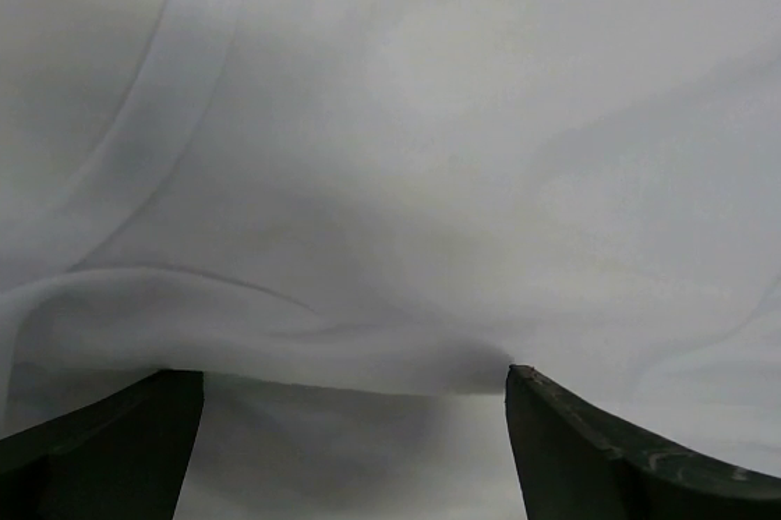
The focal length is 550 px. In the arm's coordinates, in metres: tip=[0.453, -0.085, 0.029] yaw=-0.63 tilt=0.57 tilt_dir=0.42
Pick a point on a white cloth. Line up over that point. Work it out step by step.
White cloth: at (342, 194)
Spot straight below the gripper: (339, 357)
Offset right in the image ≈ 0.002 m
Offset up in the image ≈ 0.046 m
Image right, in the arm's axes = (cos(yaw), sin(yaw)) = (cos(-0.63), sin(-0.63)) = (0.808, -0.589)
Image up, in the arm's axes = (-sin(yaw), cos(yaw)) = (0.589, 0.808)
Move = offset right × image right + offset up × image up = 0.002 × (0.808, -0.589) + 0.046 × (0.589, 0.808) = (0.029, 0.036) m
Target = tip + move = (0.453, -0.085) + (0.029, 0.036) = (0.482, -0.049) m
Length of the move = √(0.029² + 0.036²) = 0.046 m
Lined up already (within 0.02 m)? 0.046 ≥ 0.02, so no
